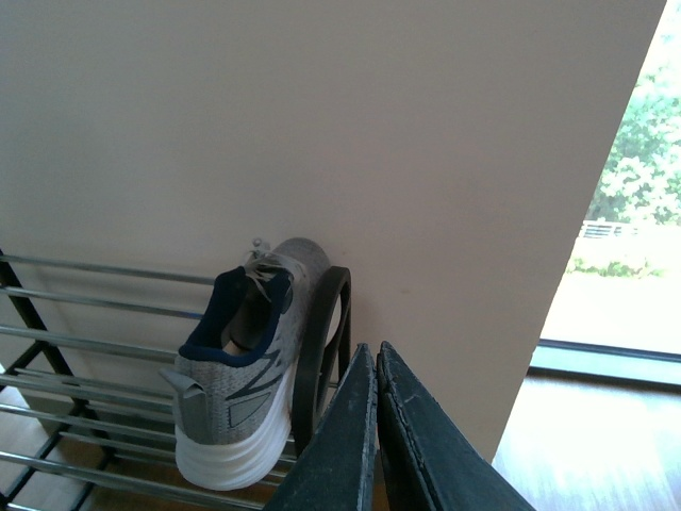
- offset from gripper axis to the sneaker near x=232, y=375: Left 2.9 inches, then down 4.6 inches
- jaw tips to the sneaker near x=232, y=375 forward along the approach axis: 4.3 inches
